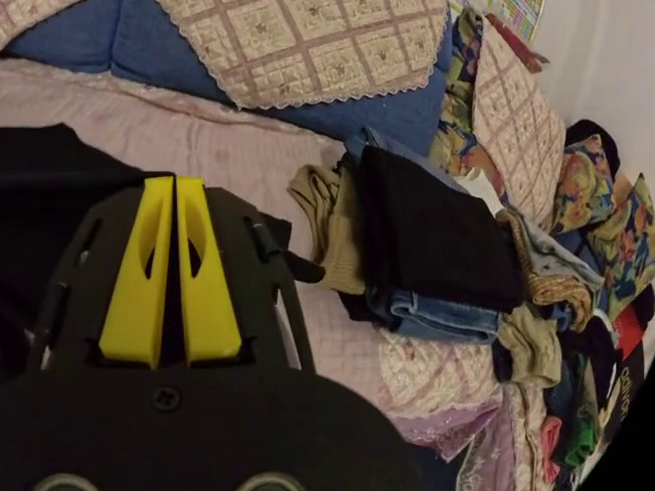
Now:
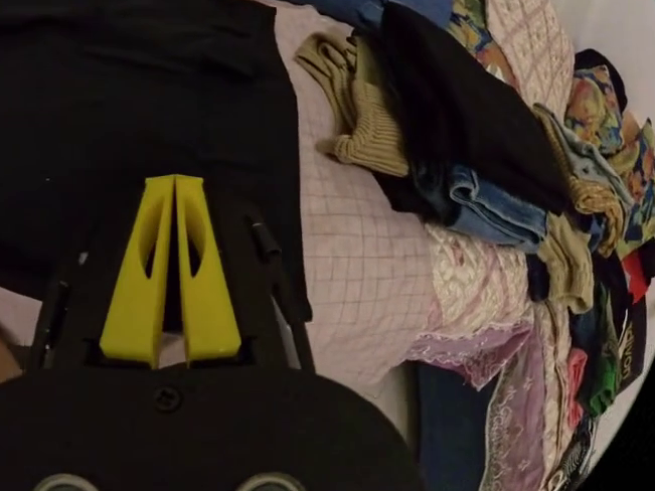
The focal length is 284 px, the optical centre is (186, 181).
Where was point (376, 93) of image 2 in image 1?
[347, 225]
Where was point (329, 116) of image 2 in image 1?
[309, 240]
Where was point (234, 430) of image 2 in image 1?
on the gripper
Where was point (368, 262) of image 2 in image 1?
[322, 358]
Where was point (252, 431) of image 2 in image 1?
on the gripper
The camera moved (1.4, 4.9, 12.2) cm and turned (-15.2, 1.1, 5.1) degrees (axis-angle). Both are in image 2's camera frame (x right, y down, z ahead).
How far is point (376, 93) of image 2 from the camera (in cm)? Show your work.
In image 1: (347, 225)
Lens distortion: too large to triangulate
Estimated depth ≈ 30.6 cm
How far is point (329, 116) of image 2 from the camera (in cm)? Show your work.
In image 1: (309, 240)
Lens distortion: too large to triangulate
Estimated depth ≈ 33.6 cm
